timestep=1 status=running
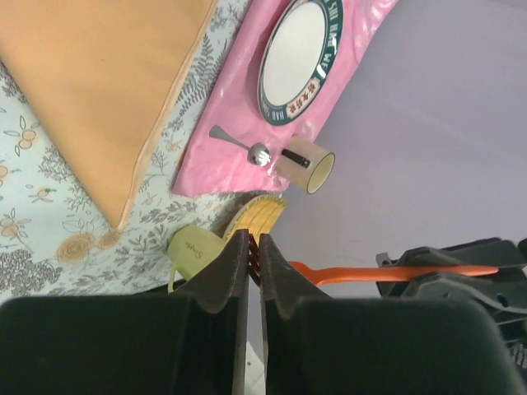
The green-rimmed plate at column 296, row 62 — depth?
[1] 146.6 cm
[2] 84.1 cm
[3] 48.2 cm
[3] 48.2 cm
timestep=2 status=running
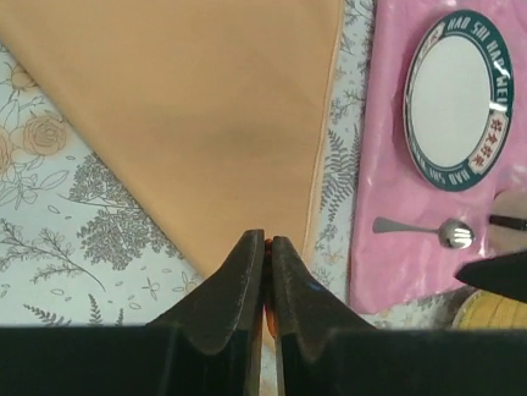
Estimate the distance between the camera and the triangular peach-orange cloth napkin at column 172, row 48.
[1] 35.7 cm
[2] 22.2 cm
[1] 35.7 cm
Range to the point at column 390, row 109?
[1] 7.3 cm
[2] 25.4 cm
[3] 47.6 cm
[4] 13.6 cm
[3] 47.6 cm
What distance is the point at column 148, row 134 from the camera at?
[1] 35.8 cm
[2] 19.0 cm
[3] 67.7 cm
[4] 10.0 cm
[1] 35.8 cm
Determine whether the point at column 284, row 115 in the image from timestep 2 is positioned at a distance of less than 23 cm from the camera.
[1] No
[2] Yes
[1] No
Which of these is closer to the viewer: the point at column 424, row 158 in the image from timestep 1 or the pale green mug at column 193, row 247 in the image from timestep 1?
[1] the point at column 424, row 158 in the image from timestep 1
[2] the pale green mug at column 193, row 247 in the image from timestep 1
[2] the pale green mug at column 193, row 247 in the image from timestep 1
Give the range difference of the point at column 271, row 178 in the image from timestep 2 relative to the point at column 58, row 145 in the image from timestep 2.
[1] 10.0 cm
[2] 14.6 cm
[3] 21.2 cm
[1] 10.0 cm
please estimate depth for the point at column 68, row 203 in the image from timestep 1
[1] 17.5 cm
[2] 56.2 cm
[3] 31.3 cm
[3] 31.3 cm
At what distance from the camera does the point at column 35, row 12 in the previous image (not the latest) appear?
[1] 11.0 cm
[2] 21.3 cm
[2] 21.3 cm
